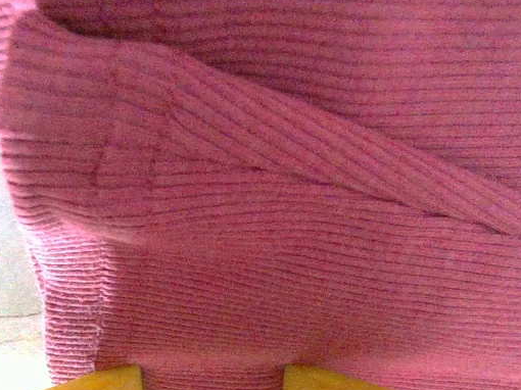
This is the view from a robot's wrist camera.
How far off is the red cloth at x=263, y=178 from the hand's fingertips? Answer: roughly 5.3 centimetres
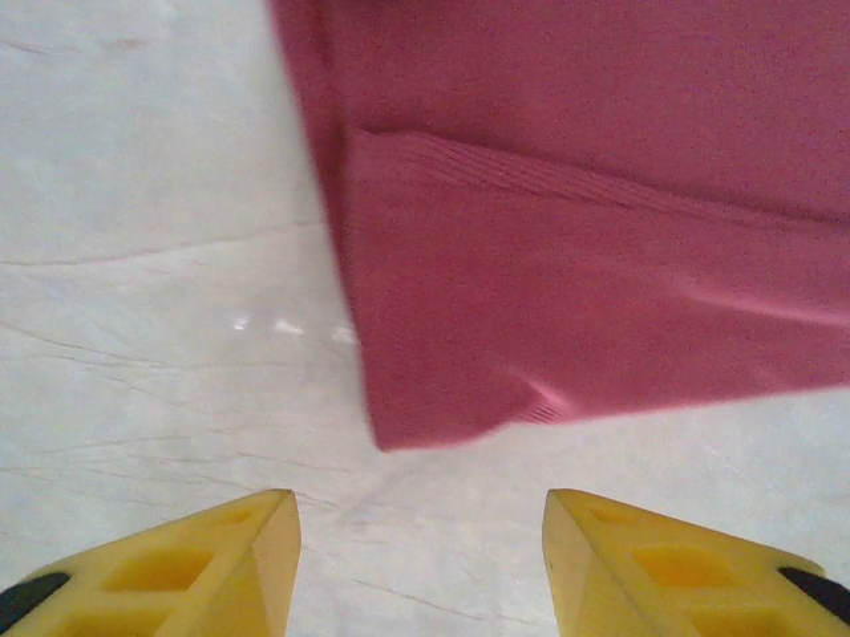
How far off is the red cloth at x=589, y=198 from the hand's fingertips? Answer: roughly 9.2 centimetres
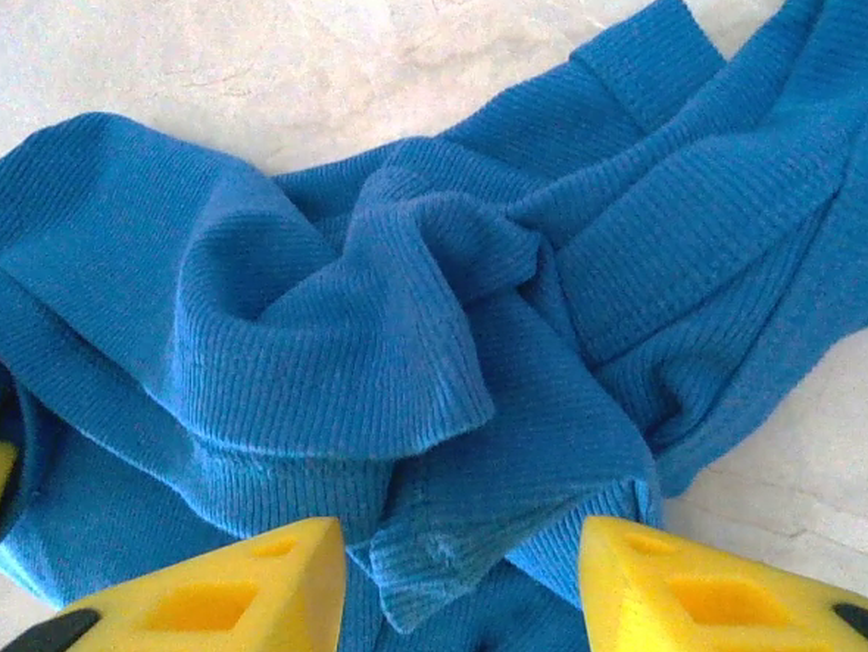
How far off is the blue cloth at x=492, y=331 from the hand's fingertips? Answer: roughly 4.2 centimetres
